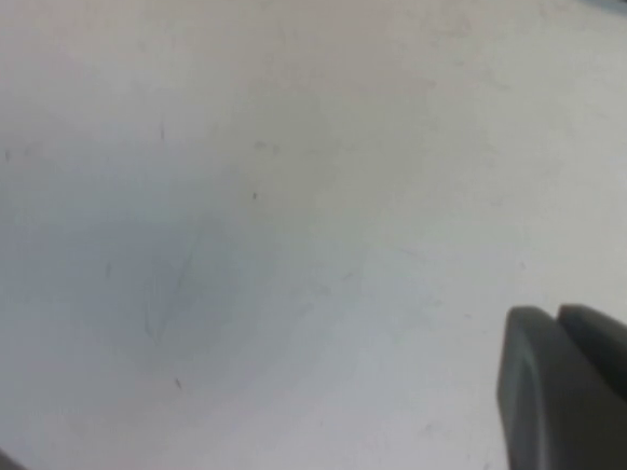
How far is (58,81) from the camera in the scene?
1.030ft

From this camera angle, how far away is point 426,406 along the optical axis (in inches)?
10.40

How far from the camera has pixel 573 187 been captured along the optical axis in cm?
26.8

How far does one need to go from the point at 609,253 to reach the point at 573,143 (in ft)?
0.154

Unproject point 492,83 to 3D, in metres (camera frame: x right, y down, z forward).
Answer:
(0.076, -0.065, 0.282)

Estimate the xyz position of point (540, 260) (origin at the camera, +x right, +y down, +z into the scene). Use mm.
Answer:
(91, 10, 267)

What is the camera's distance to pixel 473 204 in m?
0.276

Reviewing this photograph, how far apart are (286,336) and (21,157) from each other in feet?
0.507

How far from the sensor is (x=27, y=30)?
0.322 metres

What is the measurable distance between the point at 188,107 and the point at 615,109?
182 mm

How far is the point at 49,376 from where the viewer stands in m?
0.297

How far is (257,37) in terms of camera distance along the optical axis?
0.299m

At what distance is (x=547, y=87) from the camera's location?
0.909ft

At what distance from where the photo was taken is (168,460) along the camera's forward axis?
11.08 inches

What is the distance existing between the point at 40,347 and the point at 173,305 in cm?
6.7

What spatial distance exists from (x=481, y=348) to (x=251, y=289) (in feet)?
0.323

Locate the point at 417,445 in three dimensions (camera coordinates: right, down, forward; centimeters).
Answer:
(4.1, 8.4, 26.3)

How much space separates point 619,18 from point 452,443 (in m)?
0.185
